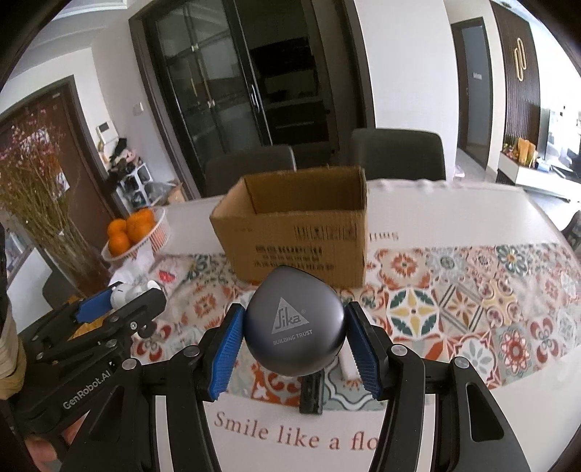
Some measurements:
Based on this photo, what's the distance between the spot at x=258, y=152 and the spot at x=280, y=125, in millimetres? 2340
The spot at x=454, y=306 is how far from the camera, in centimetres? 28.7
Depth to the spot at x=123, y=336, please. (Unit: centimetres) 9.0
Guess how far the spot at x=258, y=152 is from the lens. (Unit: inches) 27.9
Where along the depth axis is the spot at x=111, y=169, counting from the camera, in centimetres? 138.5
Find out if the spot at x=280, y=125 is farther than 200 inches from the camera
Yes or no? no
